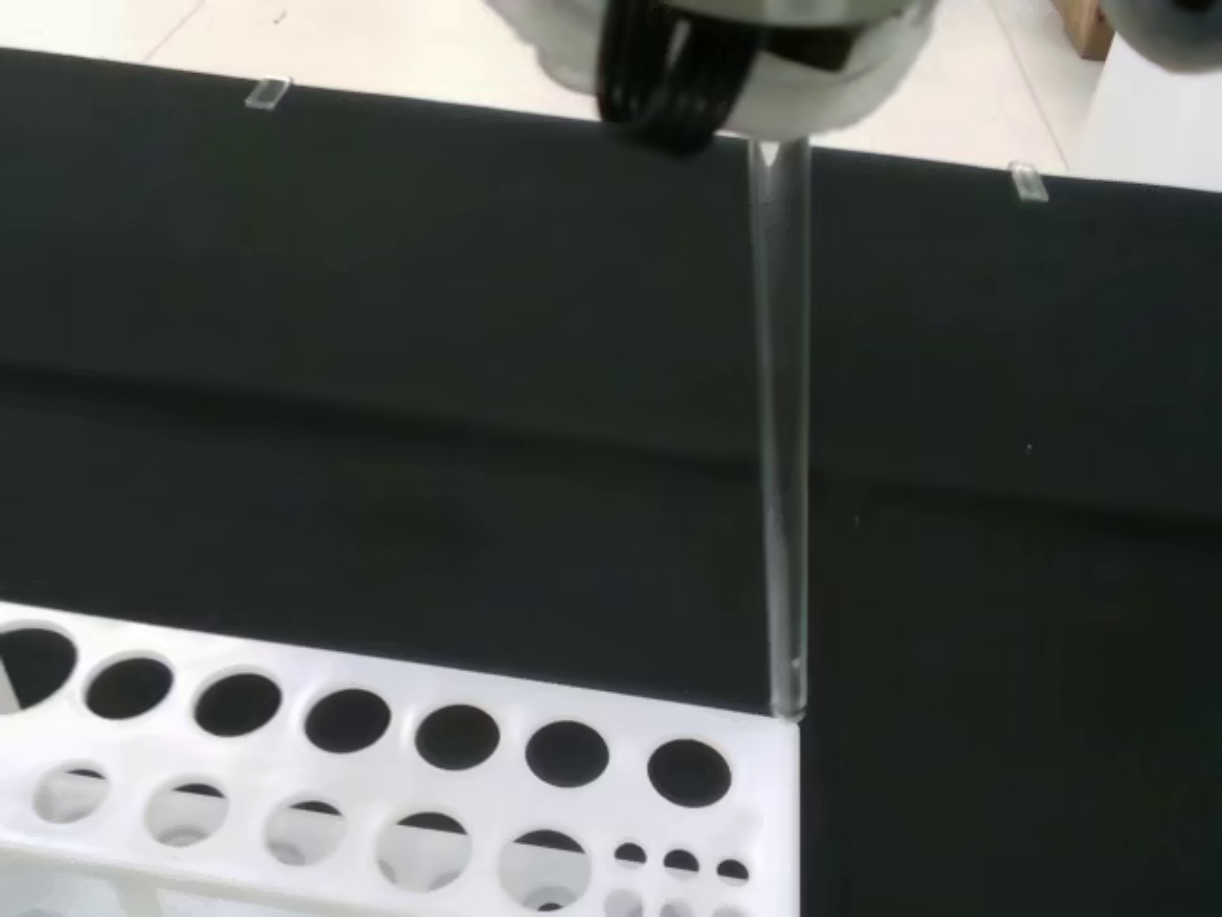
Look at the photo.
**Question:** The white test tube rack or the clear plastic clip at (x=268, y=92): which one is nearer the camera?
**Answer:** The closer one is the white test tube rack.

